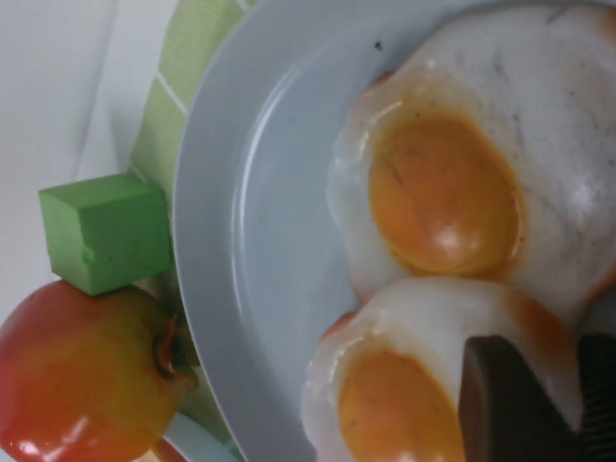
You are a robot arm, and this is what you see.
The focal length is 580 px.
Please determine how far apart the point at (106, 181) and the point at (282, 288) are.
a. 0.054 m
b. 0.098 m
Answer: b.
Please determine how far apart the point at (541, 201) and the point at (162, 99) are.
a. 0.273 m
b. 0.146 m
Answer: b.
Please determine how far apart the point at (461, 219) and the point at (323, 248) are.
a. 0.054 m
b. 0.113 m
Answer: a.
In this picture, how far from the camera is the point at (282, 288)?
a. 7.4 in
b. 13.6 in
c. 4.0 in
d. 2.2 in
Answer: a.
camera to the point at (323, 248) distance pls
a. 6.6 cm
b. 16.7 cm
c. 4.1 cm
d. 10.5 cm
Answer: b.
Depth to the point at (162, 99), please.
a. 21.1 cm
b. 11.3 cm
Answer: a.
